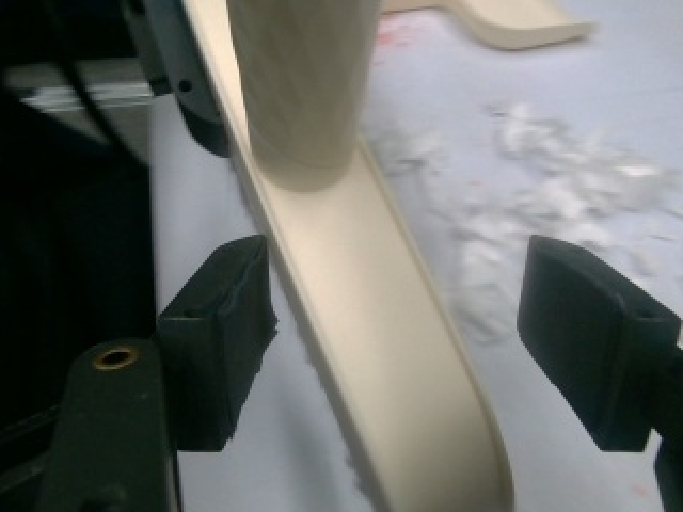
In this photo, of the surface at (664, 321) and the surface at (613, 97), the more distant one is the surface at (613, 97).
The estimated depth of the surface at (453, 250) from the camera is 247 millimeters.
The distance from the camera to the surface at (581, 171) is 285 millimeters.
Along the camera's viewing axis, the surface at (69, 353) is 250 millimeters out.
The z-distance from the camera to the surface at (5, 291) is 254 millimeters.
